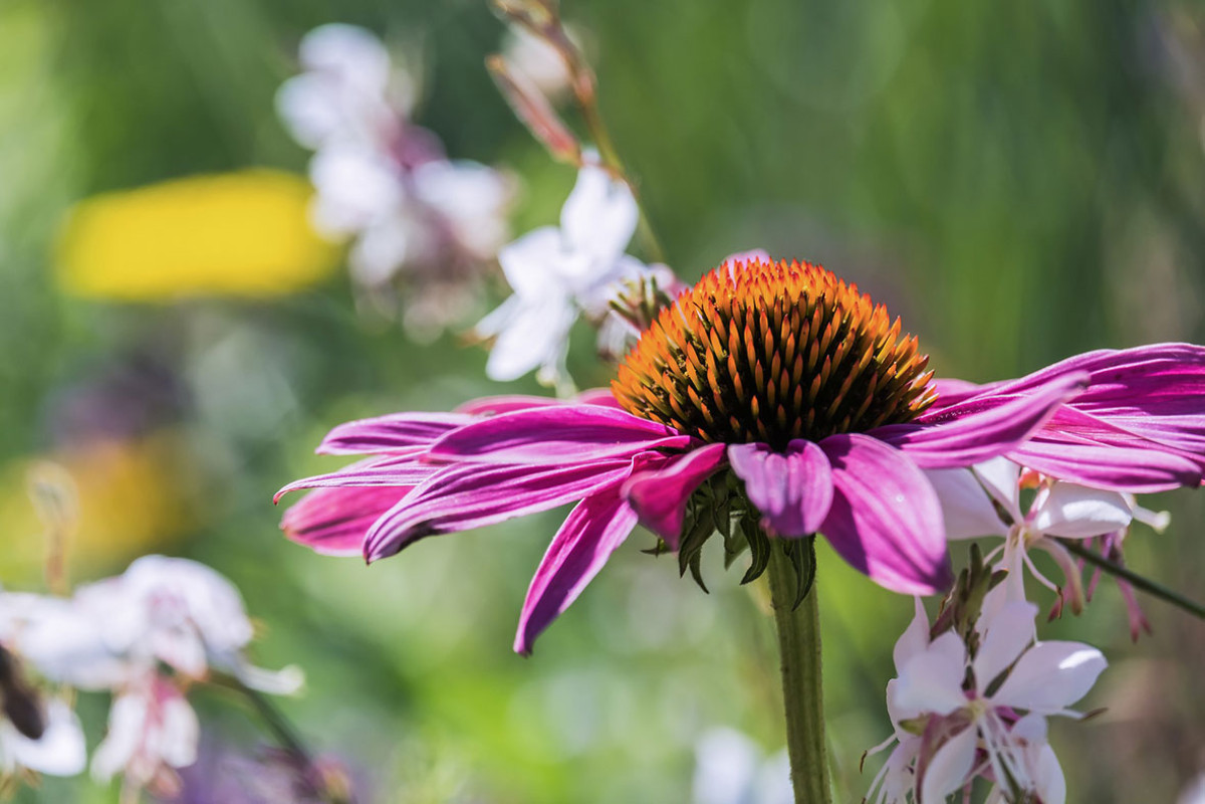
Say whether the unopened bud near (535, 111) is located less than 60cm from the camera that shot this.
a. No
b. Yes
b.
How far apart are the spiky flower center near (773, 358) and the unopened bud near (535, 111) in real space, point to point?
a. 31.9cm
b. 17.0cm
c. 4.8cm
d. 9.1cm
c.
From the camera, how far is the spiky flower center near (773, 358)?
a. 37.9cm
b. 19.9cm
b.
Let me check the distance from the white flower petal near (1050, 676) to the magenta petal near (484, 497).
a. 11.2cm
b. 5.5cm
b.
